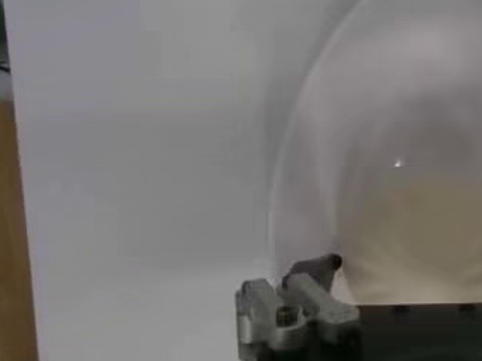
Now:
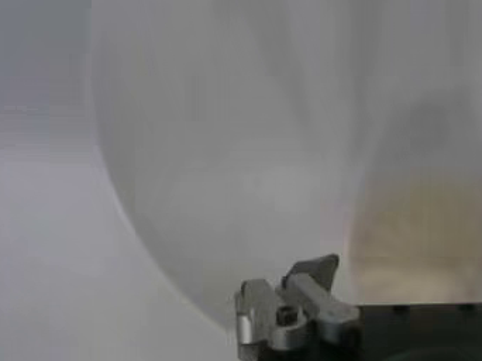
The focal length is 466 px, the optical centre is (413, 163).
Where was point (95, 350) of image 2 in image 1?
out of view
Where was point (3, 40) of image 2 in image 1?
[187, 194]
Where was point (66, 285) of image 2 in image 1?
out of view
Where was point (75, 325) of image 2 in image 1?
out of view
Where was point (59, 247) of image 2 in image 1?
out of view
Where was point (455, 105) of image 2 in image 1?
out of view
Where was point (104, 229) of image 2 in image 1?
out of view
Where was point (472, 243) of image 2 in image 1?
out of view
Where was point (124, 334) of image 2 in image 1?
out of view
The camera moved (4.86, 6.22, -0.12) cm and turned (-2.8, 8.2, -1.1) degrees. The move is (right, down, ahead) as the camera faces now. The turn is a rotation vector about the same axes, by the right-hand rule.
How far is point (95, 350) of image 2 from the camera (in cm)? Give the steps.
In image 1: out of view, so can't triangulate
Estimated depth ~ 25.0 cm
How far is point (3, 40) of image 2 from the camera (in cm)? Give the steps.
In image 1: (187, 194)
Lens distortion: too large to triangulate
Estimated depth ~ 22.5 cm
